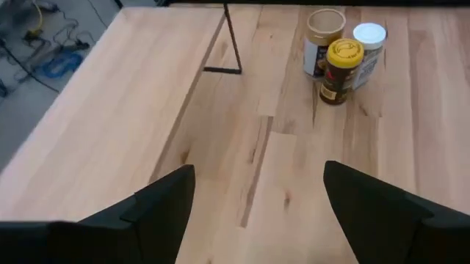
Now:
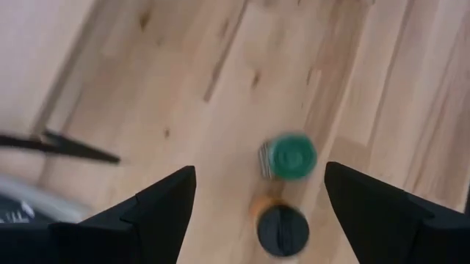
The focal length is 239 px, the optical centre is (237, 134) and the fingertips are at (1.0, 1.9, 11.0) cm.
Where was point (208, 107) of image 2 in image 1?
[246, 232]
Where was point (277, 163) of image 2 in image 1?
out of view
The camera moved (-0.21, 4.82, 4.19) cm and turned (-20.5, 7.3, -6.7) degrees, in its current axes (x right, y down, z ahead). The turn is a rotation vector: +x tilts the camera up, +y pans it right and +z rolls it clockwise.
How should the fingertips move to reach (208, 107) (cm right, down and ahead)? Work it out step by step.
Same point in image 1: (246, 232)
Lens distortion: small
Without the rotation = (246, 232) rotated by (20.5, -7.3, 6.7) degrees = (210, 140)
Disparity in y = 140 - 107 = 33 px
Pixels from centre = 140 - 134 = 6 px
Depth = (focal length × move down - pixels from centre × move ahead) / disparity = (239 × 4.82 - 6 × 4.19) / 33 = (1151.98 - 25.14) / 33 = 1126.84 / 33 = 34.1 cm
Right of the camera = (x - centre x) × depth / focal length = (208 - 237) × 34.1 / 239 = -4.1 cm
Down from the camera = (y - centre y) × depth / focal length = (107 - 134) × 34.1 / 239 = -3.9 cm
Offset = (right, down, depth) - fingertips = (-4.1, -3.9, 34.1) - (1.0, 1.9, 11.0) = (-5.1, -5.8, 23.1) cm
Between the fingers? no
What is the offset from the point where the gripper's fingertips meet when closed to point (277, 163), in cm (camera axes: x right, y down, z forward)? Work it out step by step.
Same point in image 1: out of view, so can't triangulate
Depth by eye ≈ 21.2 cm
Right of the camera = (x - centre x) × depth / focal length = (277 - 237) × 21.2 / 239 = 3.5 cm
Down from the camera = (y - centre y) × depth / focal length = (163 - 134) × 21.2 / 239 = 2.6 cm
Offset = (right, down, depth) - fingertips = (3.5, 2.6, 21.2) - (1.0, 1.9, 11.0) = (2.5, 0.7, 10.2) cm
Between the fingers? no
